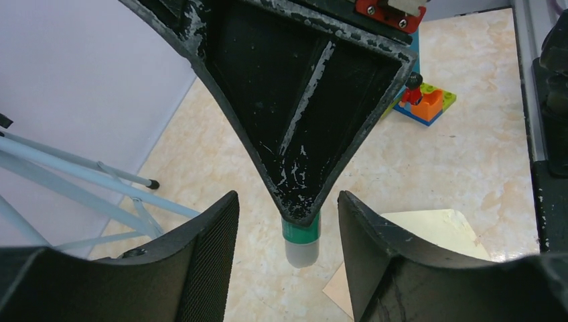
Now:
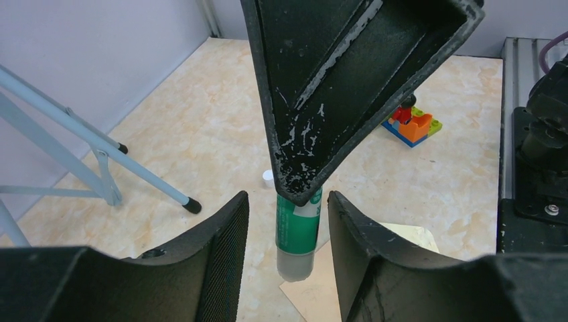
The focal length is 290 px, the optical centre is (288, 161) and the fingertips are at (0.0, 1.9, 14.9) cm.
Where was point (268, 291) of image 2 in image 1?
[313, 296]
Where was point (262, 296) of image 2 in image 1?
[309, 302]
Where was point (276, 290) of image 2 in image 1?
[320, 295]
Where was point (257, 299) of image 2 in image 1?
[304, 306]
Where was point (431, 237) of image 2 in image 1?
[463, 218]
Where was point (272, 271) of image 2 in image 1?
[312, 277]
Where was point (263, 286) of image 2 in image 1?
[307, 292]
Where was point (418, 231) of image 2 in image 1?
[448, 214]
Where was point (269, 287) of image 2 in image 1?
[313, 292]
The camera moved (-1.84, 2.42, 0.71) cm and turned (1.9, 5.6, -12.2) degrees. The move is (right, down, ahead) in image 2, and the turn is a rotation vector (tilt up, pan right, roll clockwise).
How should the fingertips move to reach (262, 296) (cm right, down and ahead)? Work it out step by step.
Same point in image 1: (309, 302)
Lens distortion: small
With the camera's turn undone = (309, 302) rotated by (-1.9, -5.6, 12.2) degrees = (249, 313)
Shift in y = 313 - 296 = 17 px
Pixels from centre = 313 - 161 = 152 px
Depth = (focal length * move down - pixels from centre * move ahead) / shift = (290 * 2.42 - 152 * 0.71) / 17 = (701.8 - 107.92) / 17 = 593.88 / 17 = 34.9 cm
Right of the camera ~ -3.1 cm
Down from the camera ~ 16.4 cm
Offset = (right, down, depth) - fingertips = (-3.1, 16.4, 34.9) - (0.0, 1.9, 14.9) = (-3.1, 14.5, 20.0) cm
Between the fingers? no
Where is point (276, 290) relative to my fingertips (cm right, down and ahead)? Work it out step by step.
Same point in image 1: (320, 295)
Lens distortion: small
With the camera's turn undone = (320, 295) rotated by (-1.9, -5.6, 12.2) degrees = (262, 307)
Shift in y = 307 - 290 = 17 px
Pixels from centre = 307 - 161 = 146 px
Depth = (focal length * move down - pixels from centre * move ahead) / shift = (290 * 2.42 - 146 * 0.71) / 17 = (701.8 - 103.66) / 17 = 598.14 / 17 = 35.2 cm
Right of the camera ~ -1.4 cm
Down from the camera ~ 15.8 cm
Offset = (right, down, depth) - fingertips = (-1.4, 15.8, 35.2) - (0.0, 1.9, 14.9) = (-1.4, 13.9, 20.3) cm
Between the fingers? no
